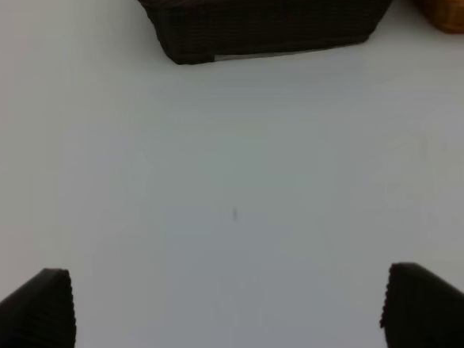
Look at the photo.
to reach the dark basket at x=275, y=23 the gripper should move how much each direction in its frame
Right 62 mm, up 14 mm and forward 414 mm.
